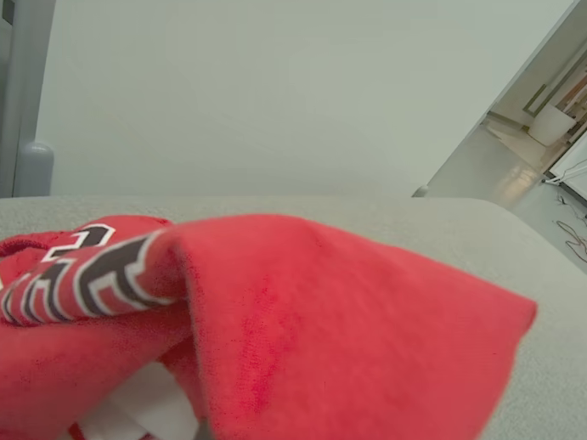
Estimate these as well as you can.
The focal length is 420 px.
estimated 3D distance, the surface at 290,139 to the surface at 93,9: 15.4 in
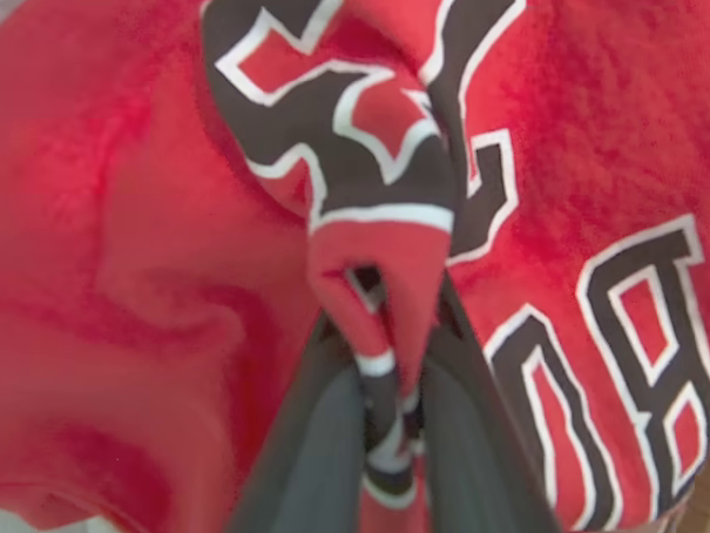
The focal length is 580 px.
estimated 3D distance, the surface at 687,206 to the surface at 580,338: 1.4 in
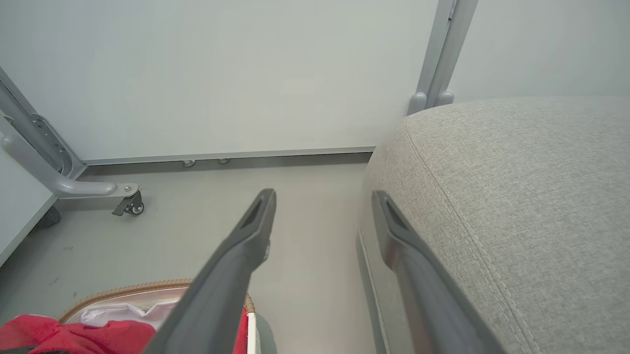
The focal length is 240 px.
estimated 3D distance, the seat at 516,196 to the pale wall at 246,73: 20.9 in
